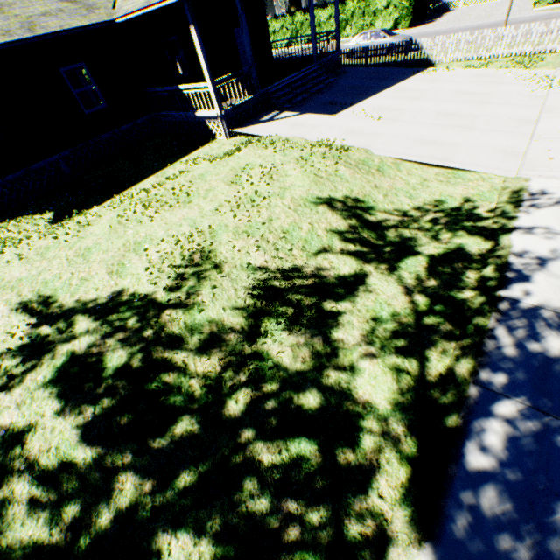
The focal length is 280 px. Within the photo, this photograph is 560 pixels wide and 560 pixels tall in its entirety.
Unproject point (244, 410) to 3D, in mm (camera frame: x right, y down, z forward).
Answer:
(-531, 1962, 4199)

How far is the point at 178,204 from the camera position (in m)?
7.94

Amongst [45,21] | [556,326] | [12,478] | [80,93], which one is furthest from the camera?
[80,93]

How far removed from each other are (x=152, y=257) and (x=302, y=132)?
7.80 metres

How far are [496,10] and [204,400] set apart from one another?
41.1 metres

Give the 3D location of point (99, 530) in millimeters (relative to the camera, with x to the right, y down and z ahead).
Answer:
(-2217, 3076, 3436)

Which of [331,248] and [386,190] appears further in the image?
[386,190]

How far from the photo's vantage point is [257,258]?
19.6 ft

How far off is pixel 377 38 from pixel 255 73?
45.3 ft

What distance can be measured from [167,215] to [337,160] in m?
5.15

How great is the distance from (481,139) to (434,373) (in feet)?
27.4

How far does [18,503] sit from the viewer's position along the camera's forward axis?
358 cm

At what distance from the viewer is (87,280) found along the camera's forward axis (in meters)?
6.29

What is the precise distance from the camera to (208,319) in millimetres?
5137

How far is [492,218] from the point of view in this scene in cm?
624

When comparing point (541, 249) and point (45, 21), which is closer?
point (541, 249)

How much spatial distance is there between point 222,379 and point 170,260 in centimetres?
301

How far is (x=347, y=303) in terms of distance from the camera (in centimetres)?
530

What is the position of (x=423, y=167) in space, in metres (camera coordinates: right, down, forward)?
(4.27, -3.34, 8.31)

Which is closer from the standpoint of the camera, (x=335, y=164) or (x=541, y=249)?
(x=541, y=249)

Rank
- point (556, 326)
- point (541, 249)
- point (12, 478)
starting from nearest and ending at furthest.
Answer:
point (12, 478)
point (556, 326)
point (541, 249)

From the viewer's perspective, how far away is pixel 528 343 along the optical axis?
4098 mm

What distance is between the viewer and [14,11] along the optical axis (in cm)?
1023
